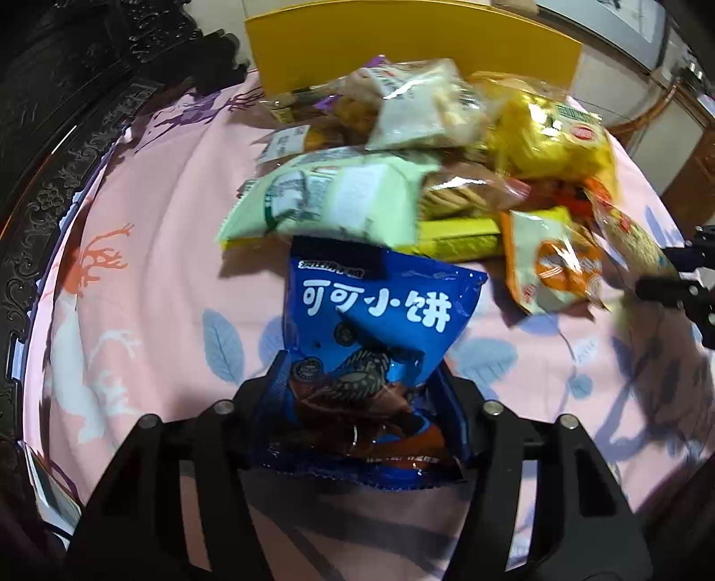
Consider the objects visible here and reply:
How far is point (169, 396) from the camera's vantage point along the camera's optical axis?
0.124 m

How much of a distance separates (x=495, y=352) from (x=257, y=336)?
0.124 meters

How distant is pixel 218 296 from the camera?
15.1 cm

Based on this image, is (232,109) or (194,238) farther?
(232,109)

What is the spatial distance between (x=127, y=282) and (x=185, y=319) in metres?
0.082

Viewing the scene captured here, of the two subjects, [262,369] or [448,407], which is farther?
[262,369]

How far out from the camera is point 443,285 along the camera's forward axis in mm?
101

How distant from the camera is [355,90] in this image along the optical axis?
0.137m

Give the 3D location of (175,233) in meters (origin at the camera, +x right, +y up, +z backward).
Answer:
(-0.143, 0.040, -0.180)

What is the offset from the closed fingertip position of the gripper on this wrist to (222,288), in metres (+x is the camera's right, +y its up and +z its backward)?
(-0.082, 0.033, -0.023)

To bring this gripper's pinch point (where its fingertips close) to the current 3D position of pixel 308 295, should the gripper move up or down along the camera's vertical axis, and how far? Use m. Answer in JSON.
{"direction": "up", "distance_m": 0.030}

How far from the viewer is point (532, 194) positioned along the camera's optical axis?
0.434ft

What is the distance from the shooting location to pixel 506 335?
12.6 centimetres

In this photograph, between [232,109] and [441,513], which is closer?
[441,513]

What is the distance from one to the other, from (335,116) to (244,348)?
6.57 inches

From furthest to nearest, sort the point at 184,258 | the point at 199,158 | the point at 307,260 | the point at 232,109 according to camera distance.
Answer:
the point at 232,109
the point at 199,158
the point at 184,258
the point at 307,260

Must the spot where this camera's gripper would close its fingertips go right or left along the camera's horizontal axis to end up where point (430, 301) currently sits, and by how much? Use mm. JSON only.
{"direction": "right", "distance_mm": 27}

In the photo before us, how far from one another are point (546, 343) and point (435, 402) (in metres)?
0.084

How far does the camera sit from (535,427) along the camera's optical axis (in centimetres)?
6.7

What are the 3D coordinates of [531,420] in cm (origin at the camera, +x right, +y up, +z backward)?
(5.8, -4.5, -7.0)

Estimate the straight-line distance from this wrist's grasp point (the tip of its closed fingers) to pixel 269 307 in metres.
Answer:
0.055

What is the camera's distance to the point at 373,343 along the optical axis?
0.319 ft

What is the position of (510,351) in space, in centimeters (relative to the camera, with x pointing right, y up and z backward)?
(7.9, -3.4, -12.2)

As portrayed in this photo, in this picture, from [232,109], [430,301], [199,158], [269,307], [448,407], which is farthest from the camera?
[232,109]

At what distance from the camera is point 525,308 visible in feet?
0.407

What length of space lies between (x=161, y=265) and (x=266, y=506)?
174 mm

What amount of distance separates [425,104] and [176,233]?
7.63 inches
